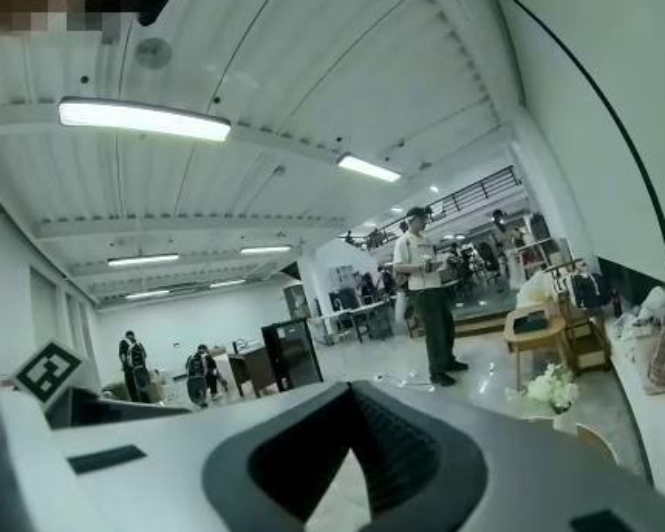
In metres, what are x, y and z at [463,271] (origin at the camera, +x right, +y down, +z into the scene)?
(3.046, 0.123, 4.964)

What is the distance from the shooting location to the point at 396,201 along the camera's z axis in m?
4.43

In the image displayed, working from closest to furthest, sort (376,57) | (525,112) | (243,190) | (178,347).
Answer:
1. (376,57)
2. (525,112)
3. (243,190)
4. (178,347)

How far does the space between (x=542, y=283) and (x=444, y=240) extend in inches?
120.94

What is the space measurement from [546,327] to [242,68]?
2993 mm

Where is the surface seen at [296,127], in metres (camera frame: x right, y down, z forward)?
(-0.391, -1.425, 2.210)

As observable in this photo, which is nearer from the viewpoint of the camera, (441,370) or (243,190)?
(441,370)

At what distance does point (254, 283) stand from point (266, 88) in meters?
4.60

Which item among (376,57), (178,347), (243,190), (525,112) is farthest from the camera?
(178,347)

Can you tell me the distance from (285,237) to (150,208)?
285.8 centimetres

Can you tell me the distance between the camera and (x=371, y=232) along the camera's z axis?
17.807 feet

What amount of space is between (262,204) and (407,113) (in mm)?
2525

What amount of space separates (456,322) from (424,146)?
2.89 meters

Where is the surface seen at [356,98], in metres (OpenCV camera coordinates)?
(0.207, -1.625, 1.972)

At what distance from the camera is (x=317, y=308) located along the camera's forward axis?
16.718 ft

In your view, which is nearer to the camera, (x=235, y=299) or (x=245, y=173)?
(x=245, y=173)

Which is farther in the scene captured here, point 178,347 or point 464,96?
point 178,347

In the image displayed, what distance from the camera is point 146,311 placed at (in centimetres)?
473.1

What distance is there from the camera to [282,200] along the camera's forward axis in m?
3.73

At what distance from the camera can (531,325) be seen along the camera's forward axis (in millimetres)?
1409

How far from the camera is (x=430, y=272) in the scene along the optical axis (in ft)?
7.13

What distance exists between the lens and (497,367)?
74.88 inches

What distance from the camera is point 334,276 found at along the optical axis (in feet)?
17.02
